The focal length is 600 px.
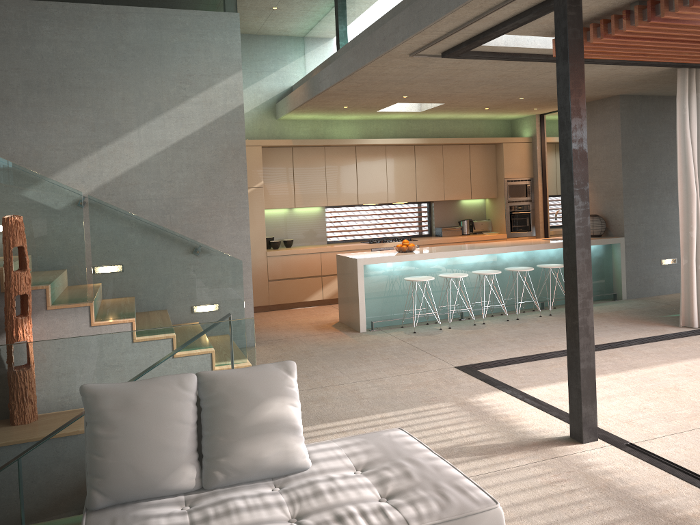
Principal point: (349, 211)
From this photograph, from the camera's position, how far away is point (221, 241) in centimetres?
678

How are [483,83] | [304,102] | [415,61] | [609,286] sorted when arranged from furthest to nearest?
1. [609,286]
2. [304,102]
3. [483,83]
4. [415,61]

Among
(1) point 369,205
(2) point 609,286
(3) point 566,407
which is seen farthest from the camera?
(1) point 369,205

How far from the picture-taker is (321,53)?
29.5 feet

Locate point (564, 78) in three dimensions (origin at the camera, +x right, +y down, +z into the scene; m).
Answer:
(1.37, -0.85, 3.84)

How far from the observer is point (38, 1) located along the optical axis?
6.15 m

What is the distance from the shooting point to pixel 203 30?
6698 millimetres

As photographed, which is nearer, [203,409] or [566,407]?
[203,409]

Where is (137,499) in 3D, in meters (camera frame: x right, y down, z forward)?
(-0.89, 1.21, 2.54)

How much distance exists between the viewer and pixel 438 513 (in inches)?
91.7

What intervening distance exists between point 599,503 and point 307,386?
2751 millimetres

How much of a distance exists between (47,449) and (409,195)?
757cm

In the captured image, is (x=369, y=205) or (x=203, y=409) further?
(x=369, y=205)

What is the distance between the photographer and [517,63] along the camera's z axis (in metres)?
6.23

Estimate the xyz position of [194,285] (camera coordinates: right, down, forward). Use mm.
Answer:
(-1387, 656, 5388)

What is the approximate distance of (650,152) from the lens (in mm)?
8864

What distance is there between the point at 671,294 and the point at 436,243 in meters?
3.55

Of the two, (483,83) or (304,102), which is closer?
(483,83)

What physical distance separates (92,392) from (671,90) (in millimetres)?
8530

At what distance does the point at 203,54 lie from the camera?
22.0 ft

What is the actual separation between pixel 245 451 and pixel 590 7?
12.5 ft

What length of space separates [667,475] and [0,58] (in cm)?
662

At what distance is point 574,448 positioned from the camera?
150 inches
